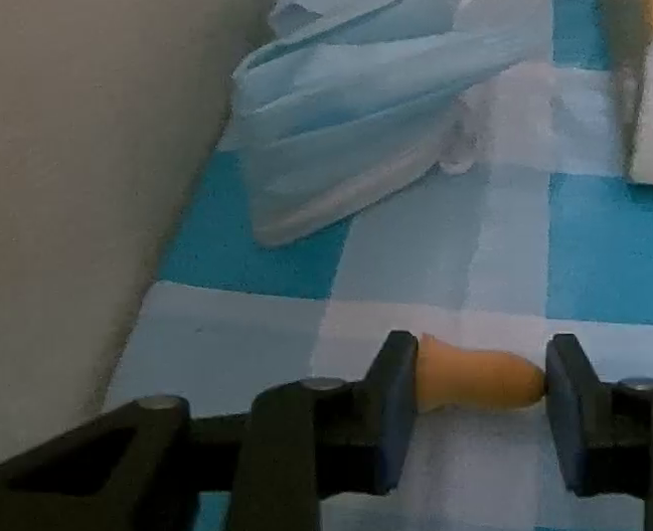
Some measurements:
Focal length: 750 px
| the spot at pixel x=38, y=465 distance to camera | 0.086 m |
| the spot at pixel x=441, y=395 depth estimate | 0.150 m |
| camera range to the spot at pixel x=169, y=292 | 0.211 m |
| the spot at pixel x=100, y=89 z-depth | 0.181 m |
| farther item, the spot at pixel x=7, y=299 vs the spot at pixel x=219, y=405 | the spot at pixel x=219, y=405 |
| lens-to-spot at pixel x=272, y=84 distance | 0.182 m |
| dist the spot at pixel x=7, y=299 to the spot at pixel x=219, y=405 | 0.058 m |
